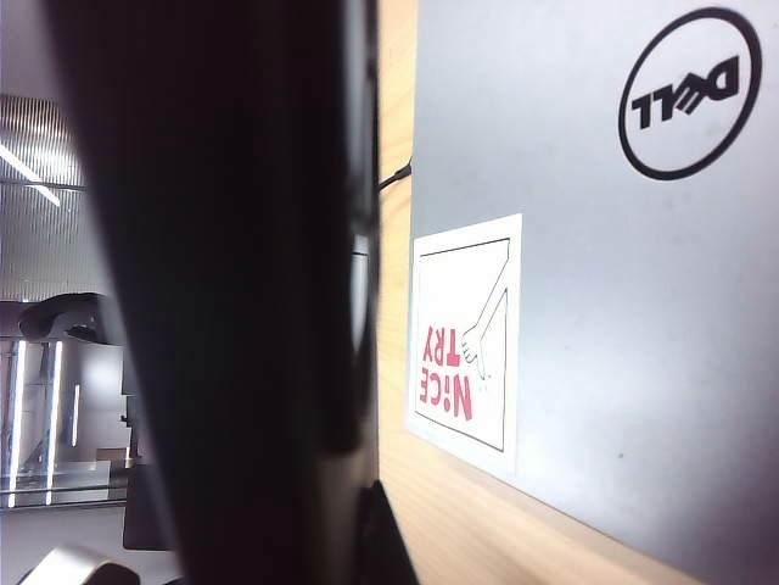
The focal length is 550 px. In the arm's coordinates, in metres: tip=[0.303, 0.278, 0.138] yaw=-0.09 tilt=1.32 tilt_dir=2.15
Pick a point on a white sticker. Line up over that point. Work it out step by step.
White sticker: pixel (464, 341)
Going straight down, the gripper lands at: (699, 505)
Offset right in the image ≈ -0.097 m
Offset up in the image ≈ 0.055 m
Image right, in the arm's axes = (cos(yaw), sin(yaw)) = (cos(-0.09), sin(-0.09)) = (0.996, -0.090)
Image up, in the arm's axes = (-sin(yaw), cos(yaw)) = (0.090, 0.996)
Move = offset right * image right + offset up * image up = -0.097 * (0.996, -0.090) + 0.055 * (0.090, 0.996) = (-0.092, 0.064) m
New position = tip + move = (0.303, 0.278) + (-0.092, 0.064) = (0.211, 0.342) m
Length of the move = sqrt((-0.092)^2 + 0.064^2) = 0.112 m
Already lined up (within 0.02 m)? 0.112 >= 0.02, so no
